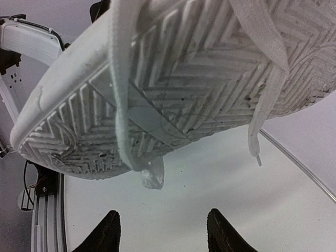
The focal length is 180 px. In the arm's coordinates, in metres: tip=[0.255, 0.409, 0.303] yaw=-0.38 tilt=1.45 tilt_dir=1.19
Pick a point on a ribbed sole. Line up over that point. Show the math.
Ribbed sole: at (199, 63)
Going straight down, the gripper lands at: (168, 216)
Gap right in the image ≈ 0.011 m
Gap up in the image ≈ 0.005 m
Image right, in the arm's axes = (cos(yaw), sin(yaw)) = (cos(-0.38), sin(-0.38)) = (0.929, -0.371)
Image up, in the arm's axes = (-sin(yaw), cos(yaw)) = (0.371, 0.929)
Move = gap right × image right + gap up × image up = 0.011 × (0.929, -0.371) + 0.005 × (0.371, 0.929) = (0.012, 0.001) m
Target = tip + move = (0.255, 0.409) + (0.012, 0.001) = (0.267, 0.410) m
Length of the move = √(0.012² + 0.001²) = 0.012 m
Lined up before moving (within 0.02 m)? 0.012 < 0.02, so yes
